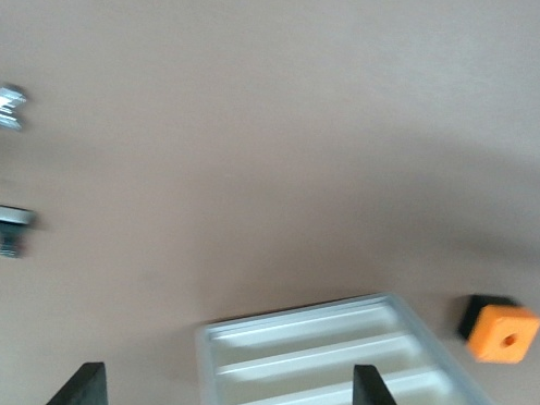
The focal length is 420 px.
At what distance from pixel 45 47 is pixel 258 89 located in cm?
23.0

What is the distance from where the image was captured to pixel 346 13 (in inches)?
18.83

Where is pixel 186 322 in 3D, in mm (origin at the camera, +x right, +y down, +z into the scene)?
(-119, 172, 590)

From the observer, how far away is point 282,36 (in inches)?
18.75

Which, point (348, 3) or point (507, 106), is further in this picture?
point (507, 106)

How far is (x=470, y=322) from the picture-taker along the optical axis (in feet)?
2.160

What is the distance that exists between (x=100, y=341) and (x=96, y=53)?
38.0 cm

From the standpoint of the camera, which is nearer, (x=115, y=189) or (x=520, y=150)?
(x=115, y=189)

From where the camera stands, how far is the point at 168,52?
46.2 centimetres

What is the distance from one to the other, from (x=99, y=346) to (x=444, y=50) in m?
0.593

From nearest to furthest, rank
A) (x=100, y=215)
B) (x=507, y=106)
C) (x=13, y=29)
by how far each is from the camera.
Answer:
(x=13, y=29)
(x=100, y=215)
(x=507, y=106)

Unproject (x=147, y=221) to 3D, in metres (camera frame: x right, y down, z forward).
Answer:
(-0.154, 0.024, 0.526)

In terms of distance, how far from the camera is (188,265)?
0.557m

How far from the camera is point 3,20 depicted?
42.6cm

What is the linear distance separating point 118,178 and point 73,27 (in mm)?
165

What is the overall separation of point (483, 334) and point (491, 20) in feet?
1.419

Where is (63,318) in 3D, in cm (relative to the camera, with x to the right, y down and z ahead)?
(-28.1, 15.8, 55.4)

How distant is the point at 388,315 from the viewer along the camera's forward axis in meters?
0.595

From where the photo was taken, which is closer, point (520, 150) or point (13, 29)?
point (13, 29)

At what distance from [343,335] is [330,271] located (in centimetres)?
9.0

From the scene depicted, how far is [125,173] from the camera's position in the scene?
50.0 centimetres

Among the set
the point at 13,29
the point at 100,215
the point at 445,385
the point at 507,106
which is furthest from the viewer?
the point at 507,106

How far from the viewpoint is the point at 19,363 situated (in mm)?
567
